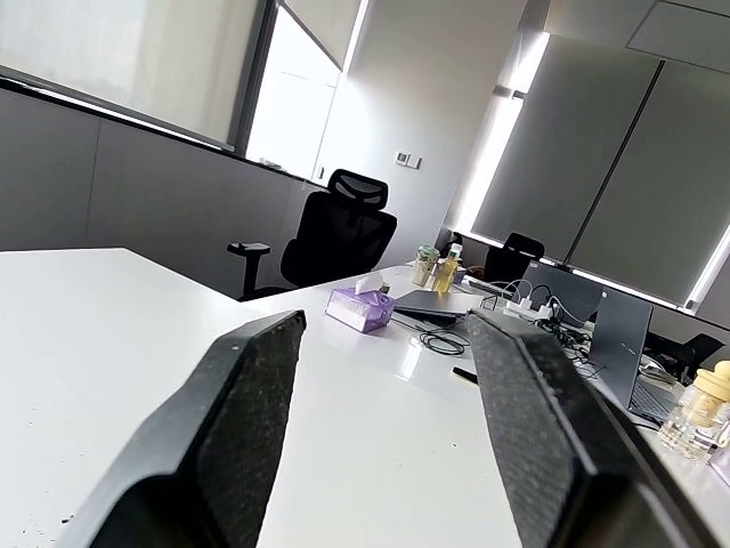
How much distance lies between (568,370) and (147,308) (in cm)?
54.8

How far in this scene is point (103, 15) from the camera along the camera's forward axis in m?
1.06

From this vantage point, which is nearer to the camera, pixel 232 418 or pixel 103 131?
pixel 232 418

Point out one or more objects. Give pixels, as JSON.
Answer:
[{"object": "window shades", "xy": [570, 170]}]

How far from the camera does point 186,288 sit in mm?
589

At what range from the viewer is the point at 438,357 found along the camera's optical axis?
68.3 cm

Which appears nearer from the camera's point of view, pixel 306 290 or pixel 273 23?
pixel 306 290

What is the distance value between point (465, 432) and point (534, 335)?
43.4cm

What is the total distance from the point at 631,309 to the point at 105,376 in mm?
984

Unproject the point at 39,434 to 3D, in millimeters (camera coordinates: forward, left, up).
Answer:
(257, 254, -103)

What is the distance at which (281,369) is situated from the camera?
3.35 inches

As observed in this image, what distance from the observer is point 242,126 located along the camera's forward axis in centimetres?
171.2

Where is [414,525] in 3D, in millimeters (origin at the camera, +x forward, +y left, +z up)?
(297, -31, -196)

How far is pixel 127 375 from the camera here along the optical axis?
0.35m

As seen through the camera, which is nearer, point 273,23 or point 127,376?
point 127,376

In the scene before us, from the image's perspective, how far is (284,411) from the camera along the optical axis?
0.09 m

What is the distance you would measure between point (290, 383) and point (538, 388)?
6.0 centimetres

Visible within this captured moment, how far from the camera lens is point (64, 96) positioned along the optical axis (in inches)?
39.94
